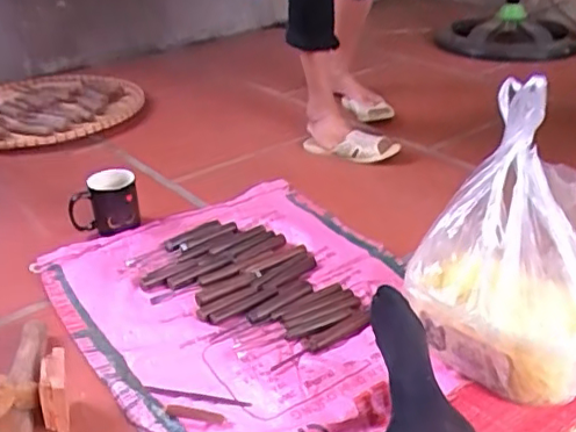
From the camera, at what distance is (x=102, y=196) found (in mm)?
1064

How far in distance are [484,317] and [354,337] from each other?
0.643 ft

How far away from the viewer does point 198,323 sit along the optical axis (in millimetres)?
918

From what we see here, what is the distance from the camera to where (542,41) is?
1824mm

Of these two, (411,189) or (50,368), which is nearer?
(50,368)

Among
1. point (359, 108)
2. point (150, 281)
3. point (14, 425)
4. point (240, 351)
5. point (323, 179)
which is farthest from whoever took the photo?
point (359, 108)

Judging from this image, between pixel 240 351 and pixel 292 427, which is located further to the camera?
pixel 240 351

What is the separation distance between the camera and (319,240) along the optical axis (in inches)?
42.74

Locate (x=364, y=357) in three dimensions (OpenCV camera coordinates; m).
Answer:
(0.097, 0.180, 0.842)

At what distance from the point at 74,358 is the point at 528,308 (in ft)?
1.85

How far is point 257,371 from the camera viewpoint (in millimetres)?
834

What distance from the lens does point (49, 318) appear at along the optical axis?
3.063ft

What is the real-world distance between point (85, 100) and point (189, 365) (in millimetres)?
858

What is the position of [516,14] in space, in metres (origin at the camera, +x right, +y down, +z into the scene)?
(0.654, -0.577, 1.886)

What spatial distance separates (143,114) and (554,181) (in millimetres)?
913

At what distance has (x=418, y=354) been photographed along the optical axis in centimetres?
71.0

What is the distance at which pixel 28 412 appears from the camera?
74.9cm

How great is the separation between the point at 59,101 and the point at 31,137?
0.16 metres

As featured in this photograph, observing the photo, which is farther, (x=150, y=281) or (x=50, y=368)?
(x=150, y=281)

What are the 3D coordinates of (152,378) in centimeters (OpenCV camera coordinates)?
(-17.0, 20.4, 83.3)

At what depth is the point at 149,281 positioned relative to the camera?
993mm

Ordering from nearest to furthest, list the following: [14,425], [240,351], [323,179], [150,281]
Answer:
[14,425] < [240,351] < [150,281] < [323,179]

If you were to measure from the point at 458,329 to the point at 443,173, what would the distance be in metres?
0.62
